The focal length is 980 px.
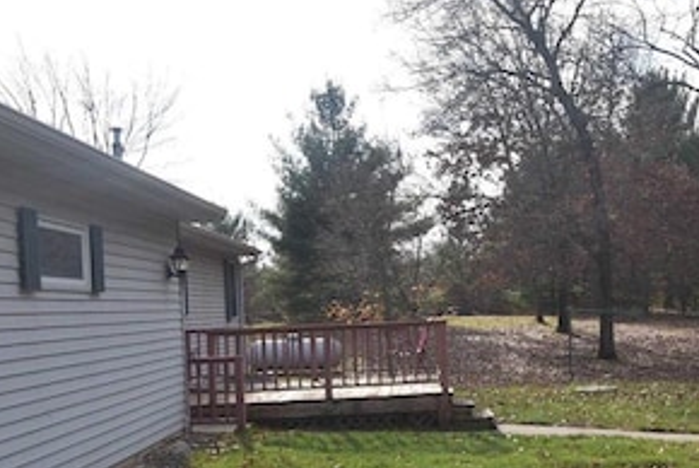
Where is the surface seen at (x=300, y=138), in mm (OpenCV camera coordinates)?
(-1685, -3364, 36173)

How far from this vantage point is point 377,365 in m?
13.6

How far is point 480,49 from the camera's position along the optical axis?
78.1 ft

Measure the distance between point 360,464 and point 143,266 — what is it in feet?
11.5

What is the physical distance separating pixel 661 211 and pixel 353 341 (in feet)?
39.1

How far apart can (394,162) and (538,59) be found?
9.92 m

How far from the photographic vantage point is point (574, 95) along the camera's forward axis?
24.4 metres

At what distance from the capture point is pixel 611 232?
2327 centimetres

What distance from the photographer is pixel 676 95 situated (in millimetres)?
30848

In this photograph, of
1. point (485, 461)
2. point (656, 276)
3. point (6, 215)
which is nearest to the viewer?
point (6, 215)

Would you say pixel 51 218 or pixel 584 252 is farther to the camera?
pixel 584 252

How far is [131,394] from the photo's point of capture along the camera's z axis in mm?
10246

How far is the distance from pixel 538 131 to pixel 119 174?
702 inches

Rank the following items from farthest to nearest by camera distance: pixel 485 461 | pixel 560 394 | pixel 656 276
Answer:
pixel 656 276, pixel 560 394, pixel 485 461

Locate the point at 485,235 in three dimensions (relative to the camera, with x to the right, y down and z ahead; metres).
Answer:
(3.57, 0.03, 25.51)

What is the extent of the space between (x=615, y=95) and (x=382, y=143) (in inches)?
455

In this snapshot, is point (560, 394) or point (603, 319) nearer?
point (560, 394)

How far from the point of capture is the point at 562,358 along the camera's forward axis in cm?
2231

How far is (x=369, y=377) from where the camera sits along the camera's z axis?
13.5 m

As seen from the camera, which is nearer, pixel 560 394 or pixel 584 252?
pixel 560 394

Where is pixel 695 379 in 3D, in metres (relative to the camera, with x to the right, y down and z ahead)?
(7.03, 2.94, 19.09)

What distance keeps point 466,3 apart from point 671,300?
20.5 m

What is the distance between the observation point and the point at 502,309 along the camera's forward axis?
39.5m
